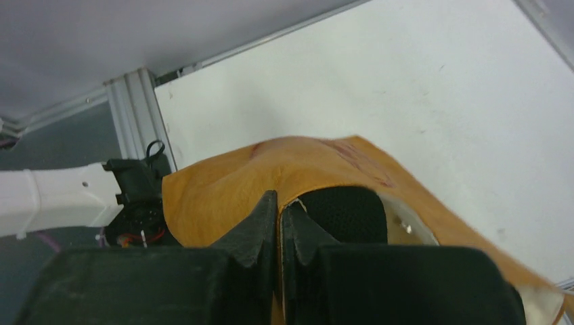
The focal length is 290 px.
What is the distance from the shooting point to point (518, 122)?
48.7 centimetres

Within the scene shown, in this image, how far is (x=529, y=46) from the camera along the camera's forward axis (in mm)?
525

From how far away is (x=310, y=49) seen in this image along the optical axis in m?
0.567

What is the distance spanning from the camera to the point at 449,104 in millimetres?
507

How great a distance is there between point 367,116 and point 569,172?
1.058ft

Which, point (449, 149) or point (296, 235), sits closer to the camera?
point (296, 235)

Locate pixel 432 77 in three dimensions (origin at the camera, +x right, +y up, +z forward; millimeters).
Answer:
(265, 152, 524)

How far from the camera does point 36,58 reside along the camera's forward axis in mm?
479

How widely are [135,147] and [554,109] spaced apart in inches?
28.94

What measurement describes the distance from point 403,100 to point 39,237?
0.684 m

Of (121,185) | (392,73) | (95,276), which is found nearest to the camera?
(95,276)

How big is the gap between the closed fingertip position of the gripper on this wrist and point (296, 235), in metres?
0.060

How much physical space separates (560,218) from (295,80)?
47.6 centimetres

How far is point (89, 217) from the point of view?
340 mm

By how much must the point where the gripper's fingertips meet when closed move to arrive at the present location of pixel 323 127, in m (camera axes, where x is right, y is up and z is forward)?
(0.071, 0.079, 0.369)

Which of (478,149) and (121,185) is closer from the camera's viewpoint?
(121,185)

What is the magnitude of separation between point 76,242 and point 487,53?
0.803 meters

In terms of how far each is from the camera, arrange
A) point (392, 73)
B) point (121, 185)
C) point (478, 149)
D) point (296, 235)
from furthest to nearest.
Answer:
point (392, 73) > point (478, 149) > point (121, 185) > point (296, 235)

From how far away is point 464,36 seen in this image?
542 millimetres

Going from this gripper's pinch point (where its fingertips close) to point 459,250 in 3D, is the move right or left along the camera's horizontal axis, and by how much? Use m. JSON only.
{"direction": "right", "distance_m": 0.024}

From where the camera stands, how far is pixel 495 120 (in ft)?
1.610

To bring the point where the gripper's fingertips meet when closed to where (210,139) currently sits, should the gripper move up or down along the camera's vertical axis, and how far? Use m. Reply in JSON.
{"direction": "up", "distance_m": 0.060}

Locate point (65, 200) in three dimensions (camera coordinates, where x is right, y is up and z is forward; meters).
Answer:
(-0.232, -0.041, 0.307)

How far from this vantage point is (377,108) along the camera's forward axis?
20.39 inches

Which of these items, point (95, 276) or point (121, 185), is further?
point (121, 185)

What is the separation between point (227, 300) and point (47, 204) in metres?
0.347

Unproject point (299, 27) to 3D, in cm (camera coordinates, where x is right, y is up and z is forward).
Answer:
(3.0, 27.2, 59.2)
